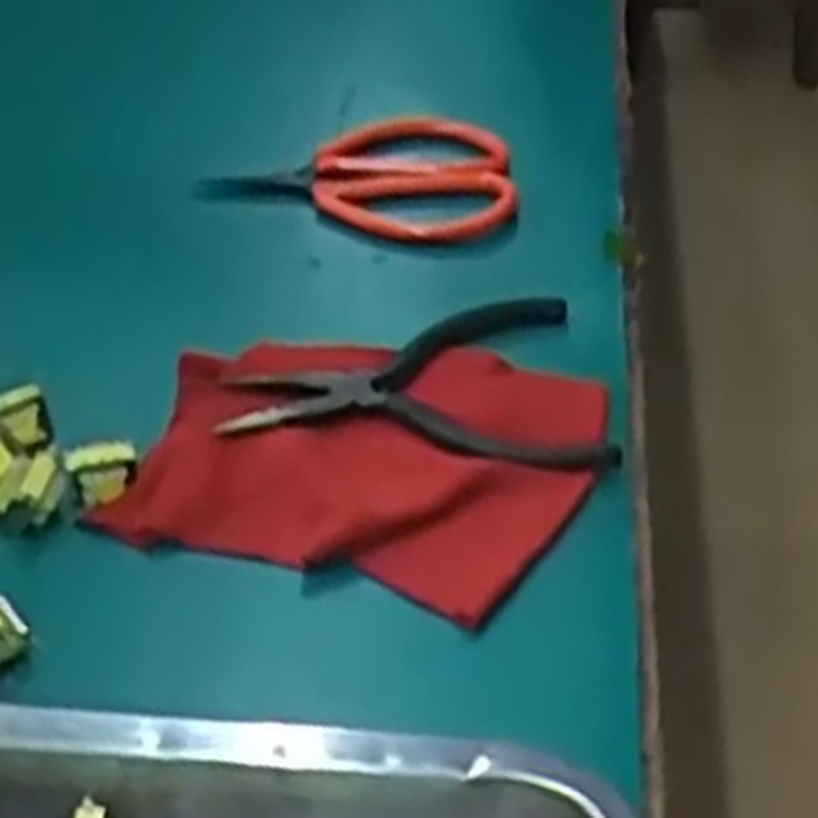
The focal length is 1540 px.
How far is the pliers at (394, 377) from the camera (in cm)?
49.8
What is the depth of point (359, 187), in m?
0.569
